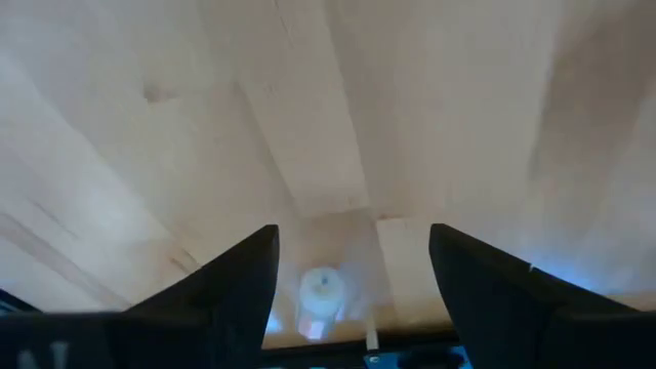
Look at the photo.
How far does the small white bottle near (320, 297) lie from the point of view of this shot? Reply in plain English.
It's about 28.9cm away.
Could you estimate how far pixel (290, 156) is from the camera? Reply in plain English.
Estimated at 18.5cm.
For pixel (492, 160) and pixel (299, 265), which is farther from the camera? Reply in plain English.
It's pixel (299, 265).
i need the depth for pixel (92, 296)
Reply in plain English.
It's 30.6cm away.
What's the camera's distance to pixel (611, 238)? Reply in plain English.
I'd estimate 22.7cm.
